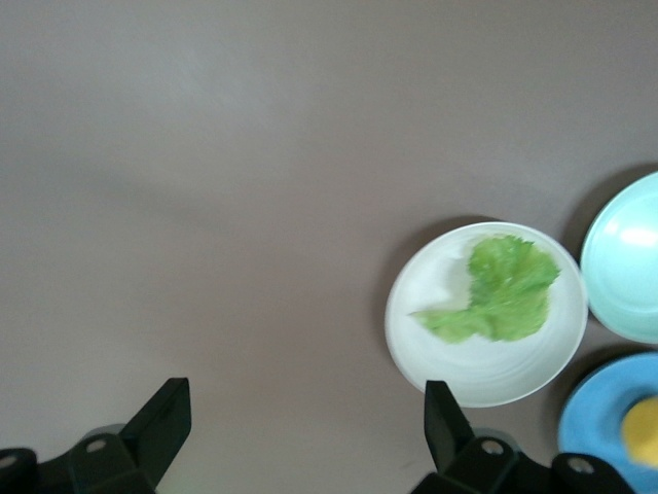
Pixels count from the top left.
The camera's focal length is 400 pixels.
The blue plate seen at column 620, row 249: offset from the fingertips, in the hand frame (centimeters)?
33.8 cm right, 3.9 cm up, 29.0 cm forward
How much higher or lower than the tool line is the green lettuce seen at column 512, row 275, as seen by the wrist camera (centimeters)?
1.1 cm up
Project the fingertip-to-green lettuce seen at column 512, row 275 vector onto the approach axis: how long is it (centimeters)?
28.3 cm
to reach the green lettuce seen at column 512, row 275 do the jaws go right? Yes or no?
yes
